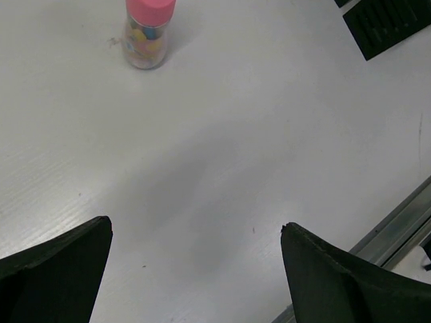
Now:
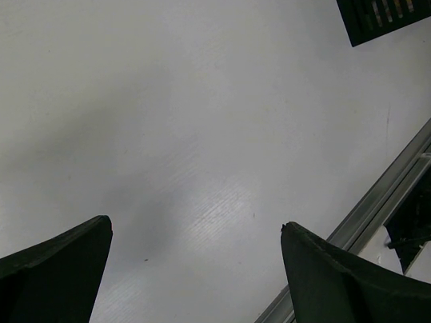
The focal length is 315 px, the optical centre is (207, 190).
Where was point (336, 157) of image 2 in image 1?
[352, 173]
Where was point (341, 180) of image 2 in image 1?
[360, 196]
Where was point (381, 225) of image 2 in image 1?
[417, 246]
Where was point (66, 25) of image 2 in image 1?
[81, 78]
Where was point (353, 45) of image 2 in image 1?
[367, 59]
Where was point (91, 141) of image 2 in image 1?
[99, 166]
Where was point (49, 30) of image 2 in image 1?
[69, 83]
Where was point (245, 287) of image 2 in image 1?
[247, 300]
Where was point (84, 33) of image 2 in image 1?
[95, 82]
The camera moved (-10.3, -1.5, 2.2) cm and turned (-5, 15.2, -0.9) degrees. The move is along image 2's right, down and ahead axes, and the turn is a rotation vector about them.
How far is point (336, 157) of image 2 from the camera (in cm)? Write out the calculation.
Match in image 1: (352, 173)
Lens distortion: small
Corrected for the turn = (352, 173) rotated by (5, -15.2, 0.9) degrees = (261, 149)
Shift in x = 261 - 336 = -75 px
Pixels from centre = 261 - 207 = 54 px
Depth = (focal length * move right - pixels from centre * move ahead) / shift = (315 * (-10.3) - 54 * 2.2) / (-75) = (-3244.5 - 118.8) / (-75) = -3363.3 / (-75) = 44.8 cm
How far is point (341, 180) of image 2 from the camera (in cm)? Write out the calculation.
Match in image 1: (360, 196)
Lens distortion: small
Corrected for the turn = (360, 196) rotated by (5, -15.2, 0.9) degrees = (267, 171)
Shift in x = 267 - 341 = -74 px
Pixels from centre = 267 - 207 = 60 px
Depth = (focal length * move right - pixels from centre * move ahead) / shift = (315 * (-10.3) - 60 * 2.2) / (-74) = (-3244.5 - 132) / (-74) = -3376.5 / (-74) = 45.6 cm
